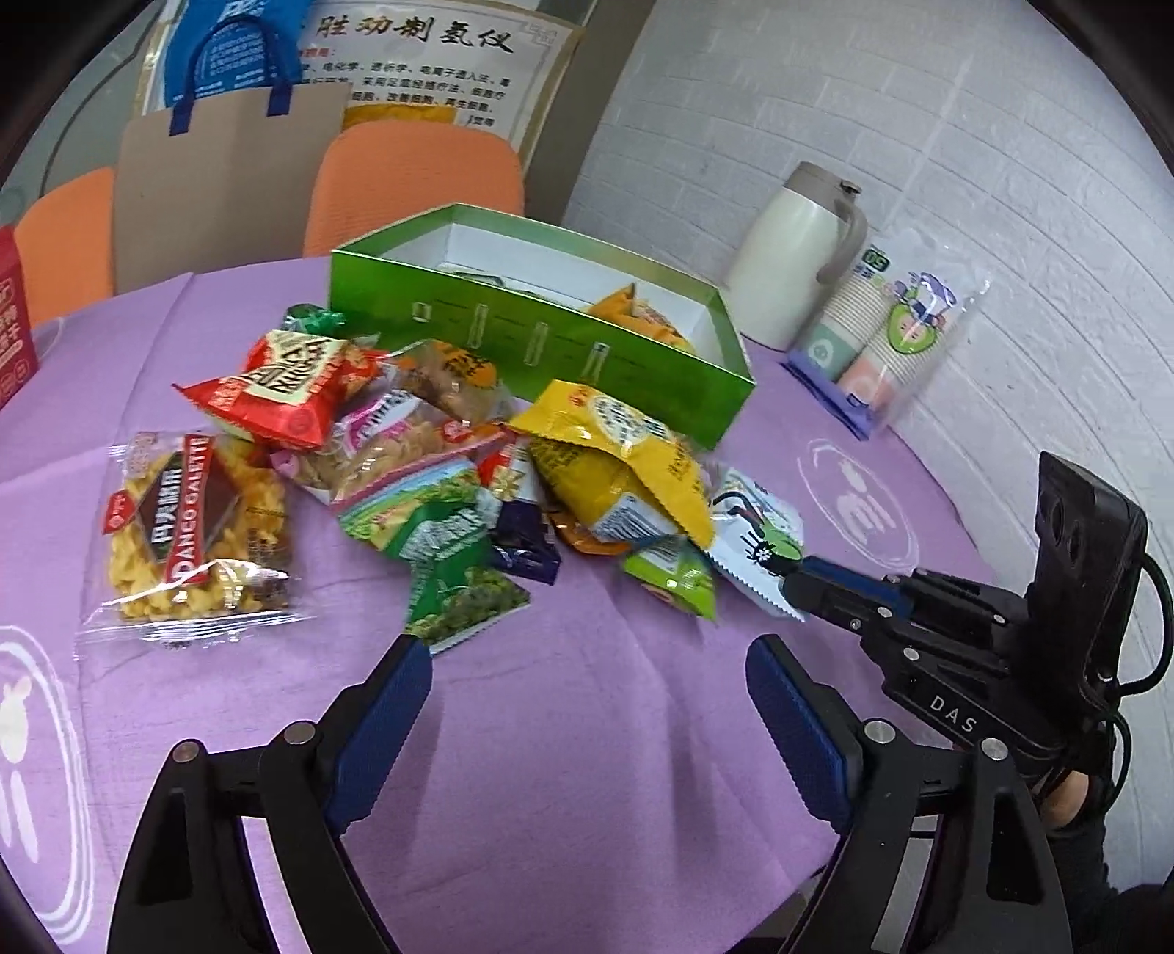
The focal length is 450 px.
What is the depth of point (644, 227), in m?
0.769
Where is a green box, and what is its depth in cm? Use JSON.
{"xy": [478, 263], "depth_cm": 39.6}
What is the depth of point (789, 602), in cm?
18.4
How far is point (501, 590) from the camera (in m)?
0.165
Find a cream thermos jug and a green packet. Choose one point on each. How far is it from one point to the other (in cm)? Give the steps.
Cream thermos jug: at (805, 240), depth ≈ 42.0 cm
Green packet: at (670, 568), depth ≈ 18.4 cm
Gap across the image ≈ 41.5 cm
Depth gap = 42.0 − 18.4 = 23.6 cm
Total distance = √(gap across the image² + depth gap²) = √(41.5² + 23.6²) = 47.7 cm
